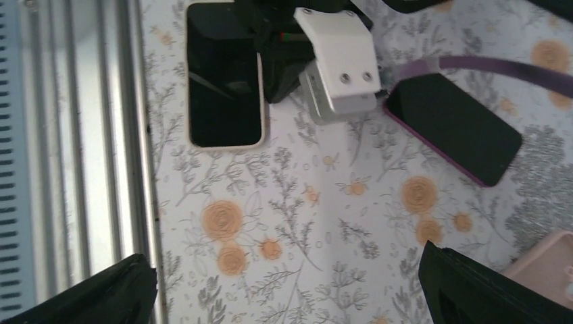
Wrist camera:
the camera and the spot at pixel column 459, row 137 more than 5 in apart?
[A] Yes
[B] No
A
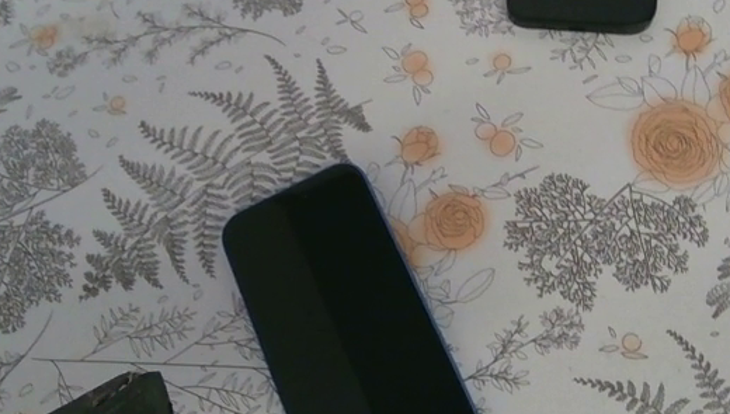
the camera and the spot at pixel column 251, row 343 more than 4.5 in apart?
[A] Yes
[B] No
A
